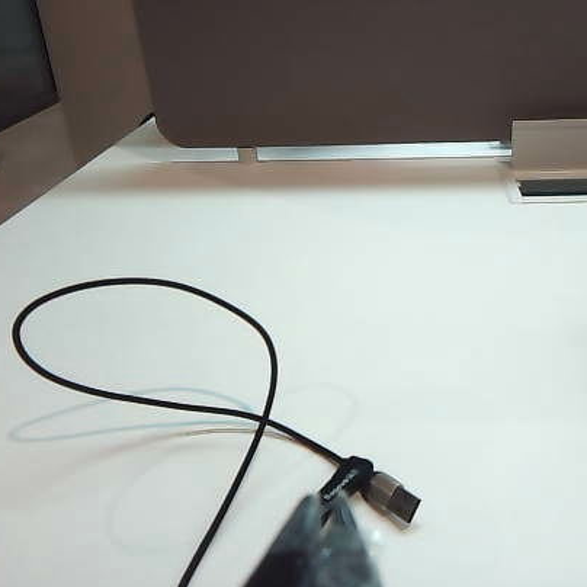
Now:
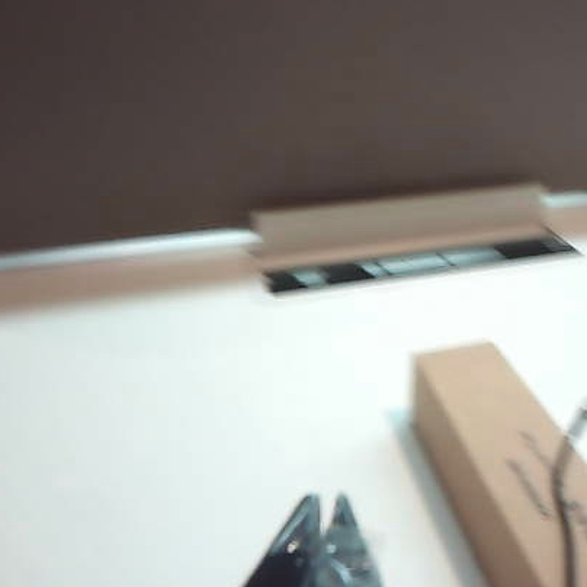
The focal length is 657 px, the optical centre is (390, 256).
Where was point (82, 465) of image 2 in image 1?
[345, 296]
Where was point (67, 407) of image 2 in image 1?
[334, 255]
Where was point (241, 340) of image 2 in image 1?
[495, 228]
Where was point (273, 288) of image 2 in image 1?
[529, 193]
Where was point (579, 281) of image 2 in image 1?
out of view
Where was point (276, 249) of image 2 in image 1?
[533, 162]
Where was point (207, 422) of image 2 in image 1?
[459, 282]
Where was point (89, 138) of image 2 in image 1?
[372, 37]
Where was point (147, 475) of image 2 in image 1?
[402, 312]
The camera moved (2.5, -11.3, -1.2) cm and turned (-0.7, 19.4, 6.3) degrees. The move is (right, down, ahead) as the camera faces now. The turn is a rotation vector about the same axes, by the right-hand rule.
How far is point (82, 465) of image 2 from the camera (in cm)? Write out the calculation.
Match in image 1: (345, 296)
Lens distortion: small
With the camera's turn undone = (345, 296) rotated by (0.7, -19.4, -6.3) degrees = (112, 309)
Parallax in y = 309 - 465 = -156 px
Pixels from centre = 309 - 256 = 53 px
Depth = (focal length * move down - pixels from centre * move ahead) / parallax = (657 * (-11.3) - 53 * (-1.2)) / (-156) = (-7424.1 - (-63.6)) / (-156) = -7360.5 / (-156) = 47.2 cm
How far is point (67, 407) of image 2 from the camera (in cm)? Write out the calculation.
Match in image 1: (334, 255)
Lens distortion: small
With the camera's turn undone = (334, 255) rotated by (0.7, -19.4, -6.3) degrees = (94, 266)
Parallax in y = 266 - 407 = -141 px
Pixels from centre = 266 - 256 = 10 px
Depth = (focal length * move down - pixels from centre * move ahead) / parallax = (657 * (-11.3) - 10 * (-1.2)) / (-141) = (-7424.1 - (-12)) / (-141) = -7412.1 / (-141) = 52.6 cm
